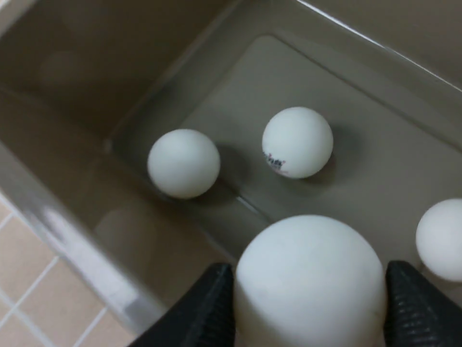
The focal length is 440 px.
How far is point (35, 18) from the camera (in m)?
0.224
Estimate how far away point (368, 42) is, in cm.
28.6
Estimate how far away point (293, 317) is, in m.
0.091
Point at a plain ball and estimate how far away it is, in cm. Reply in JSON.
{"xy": [459, 236], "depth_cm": 20.6}
